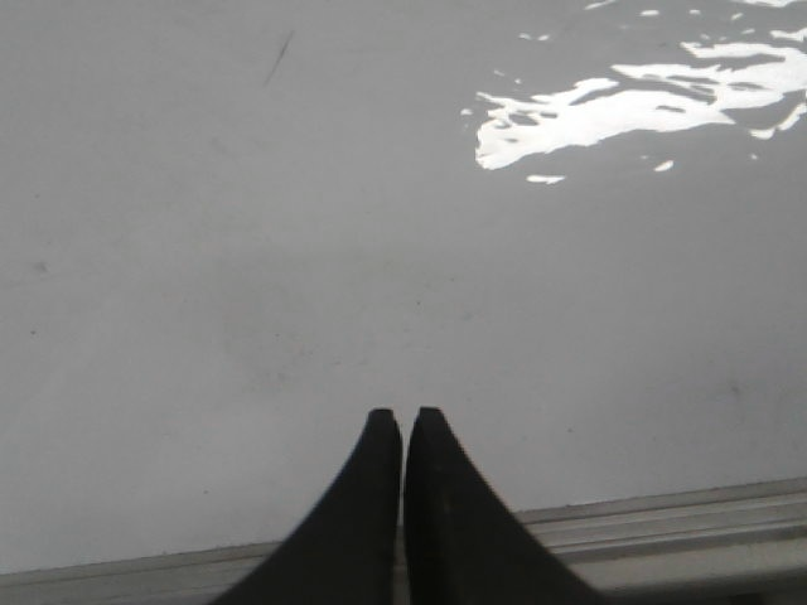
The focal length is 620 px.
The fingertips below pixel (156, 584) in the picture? no
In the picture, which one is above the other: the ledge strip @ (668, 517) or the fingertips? the fingertips
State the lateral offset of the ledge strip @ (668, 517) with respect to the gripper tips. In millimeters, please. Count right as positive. 59
